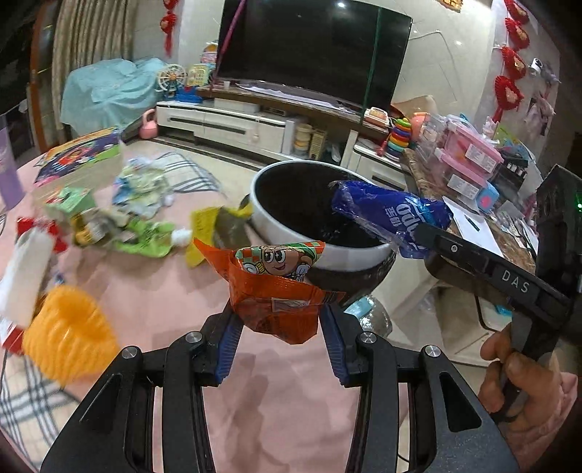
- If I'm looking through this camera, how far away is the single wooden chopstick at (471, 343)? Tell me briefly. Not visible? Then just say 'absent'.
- absent
- At which pixel can you see an orange snack wrapper, and how far away, in centimetres? Not visible? Then just say 'absent'.
- (276, 291), 8.9 cm
- From the camera, how far is the point at (148, 131)? Tell me briefly.
- It's roughly 148.2 cm from the lens.
- Give the pixel coordinates of a pink-covered table. Not visible? Then just say 'absent'.
- (182, 291)
